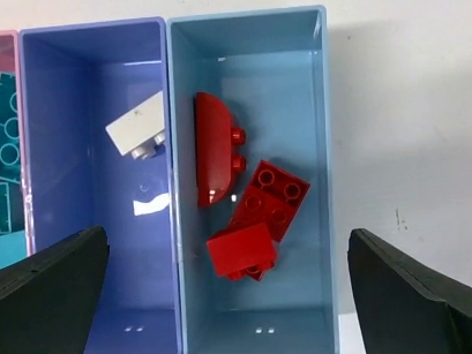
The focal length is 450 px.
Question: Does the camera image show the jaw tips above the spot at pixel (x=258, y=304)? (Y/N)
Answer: Y.

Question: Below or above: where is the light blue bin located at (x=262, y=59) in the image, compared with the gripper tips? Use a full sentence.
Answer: In the image, the light blue bin located at (x=262, y=59) is above the gripper tips.

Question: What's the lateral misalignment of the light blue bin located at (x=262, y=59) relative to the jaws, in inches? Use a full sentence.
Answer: Lining my fingers up with the light blue bin located at (x=262, y=59) takes a sideways move of 0.6 in to the right.

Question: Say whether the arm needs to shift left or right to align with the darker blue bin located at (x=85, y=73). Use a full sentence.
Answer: Relative to the end effector, the darker blue bin located at (x=85, y=73) falls on the left.

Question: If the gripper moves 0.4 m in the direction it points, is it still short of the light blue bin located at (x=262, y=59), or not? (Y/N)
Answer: N

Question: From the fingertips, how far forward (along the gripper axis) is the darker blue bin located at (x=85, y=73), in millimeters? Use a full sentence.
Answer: Counting only the direction the gripper points, the darker blue bin located at (x=85, y=73) is ahead of the jaw tips by 147 mm.

